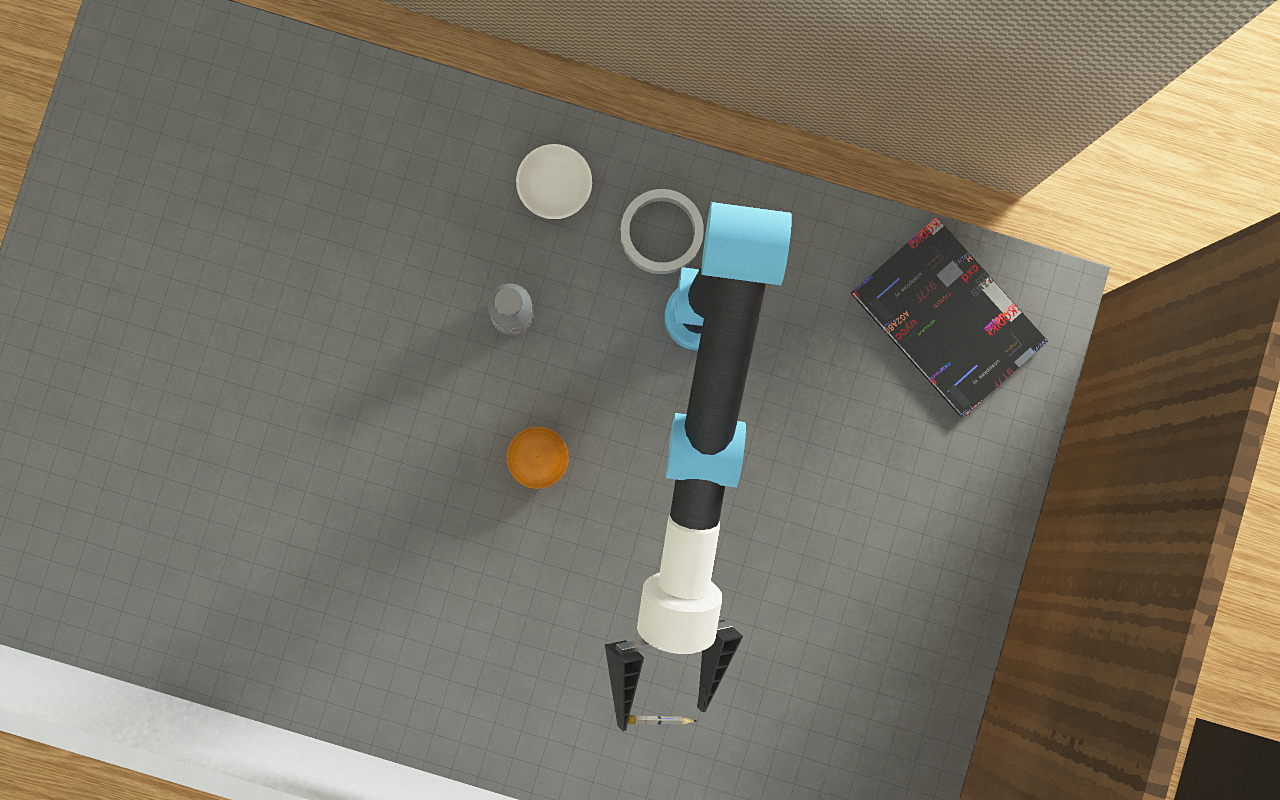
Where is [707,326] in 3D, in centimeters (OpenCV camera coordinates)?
(5.7, -6.2, 157.2)

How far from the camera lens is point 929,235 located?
217.6cm

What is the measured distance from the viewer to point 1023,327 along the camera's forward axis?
7.123 feet

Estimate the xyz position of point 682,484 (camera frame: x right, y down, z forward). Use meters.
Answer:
(0.039, 0.077, 1.700)

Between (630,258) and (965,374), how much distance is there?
0.41 m

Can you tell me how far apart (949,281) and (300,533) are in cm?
80.2

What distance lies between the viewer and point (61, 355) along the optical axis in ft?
7.06

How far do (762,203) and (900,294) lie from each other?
19.3cm

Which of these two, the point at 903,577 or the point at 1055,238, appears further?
the point at 1055,238

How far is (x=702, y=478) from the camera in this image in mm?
1687

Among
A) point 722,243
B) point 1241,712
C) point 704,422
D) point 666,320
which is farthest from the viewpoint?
point 1241,712

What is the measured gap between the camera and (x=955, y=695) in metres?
2.16

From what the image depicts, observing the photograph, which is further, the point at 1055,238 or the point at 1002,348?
the point at 1055,238

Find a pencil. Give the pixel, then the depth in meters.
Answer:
[659, 720], 1.809 meters

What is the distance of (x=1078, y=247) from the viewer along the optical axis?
2.96m

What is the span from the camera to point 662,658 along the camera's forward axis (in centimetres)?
214.8

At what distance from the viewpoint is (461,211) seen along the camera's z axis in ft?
7.15

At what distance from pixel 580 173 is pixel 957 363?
489 mm
